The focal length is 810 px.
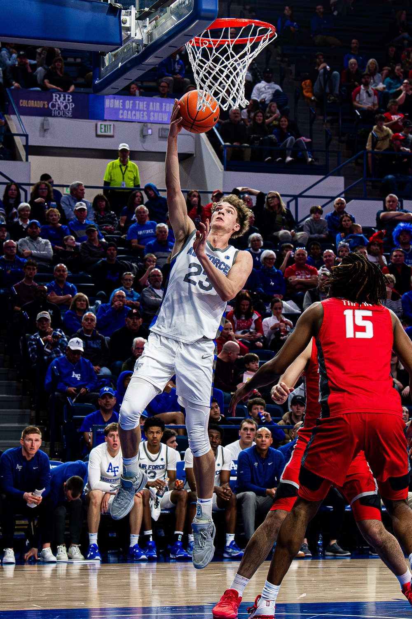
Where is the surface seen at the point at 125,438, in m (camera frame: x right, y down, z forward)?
(-0.53, 0.85, 5.33)

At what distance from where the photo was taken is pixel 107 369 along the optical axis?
36.3 ft

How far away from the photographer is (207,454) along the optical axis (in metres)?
5.54

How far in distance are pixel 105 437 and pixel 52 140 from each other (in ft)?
34.0

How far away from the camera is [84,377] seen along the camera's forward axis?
10.6 meters

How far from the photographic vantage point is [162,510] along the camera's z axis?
9.48 meters

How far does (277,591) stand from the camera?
4.56 metres

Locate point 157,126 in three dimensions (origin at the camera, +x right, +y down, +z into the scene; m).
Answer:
(-1.11, -4.22, 18.64)

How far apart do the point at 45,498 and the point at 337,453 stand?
5354 millimetres

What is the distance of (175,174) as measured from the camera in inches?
214

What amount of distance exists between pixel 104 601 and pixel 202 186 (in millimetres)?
14094

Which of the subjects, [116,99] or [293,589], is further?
[116,99]

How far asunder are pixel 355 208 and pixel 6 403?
32.4 feet

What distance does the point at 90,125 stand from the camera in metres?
18.3

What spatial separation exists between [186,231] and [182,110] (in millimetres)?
832

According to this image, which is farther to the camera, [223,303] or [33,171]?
[33,171]

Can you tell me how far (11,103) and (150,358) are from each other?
1348 cm

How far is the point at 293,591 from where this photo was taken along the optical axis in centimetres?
660

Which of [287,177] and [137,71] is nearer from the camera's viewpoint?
[137,71]

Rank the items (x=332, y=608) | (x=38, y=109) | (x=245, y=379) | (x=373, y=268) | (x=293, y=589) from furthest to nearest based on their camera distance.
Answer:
(x=38, y=109)
(x=245, y=379)
(x=293, y=589)
(x=332, y=608)
(x=373, y=268)

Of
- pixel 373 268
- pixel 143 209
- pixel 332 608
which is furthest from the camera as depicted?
pixel 143 209

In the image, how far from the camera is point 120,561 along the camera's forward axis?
9008mm

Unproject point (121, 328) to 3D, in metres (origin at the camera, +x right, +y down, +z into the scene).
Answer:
(-1.17, 0.26, 11.21)
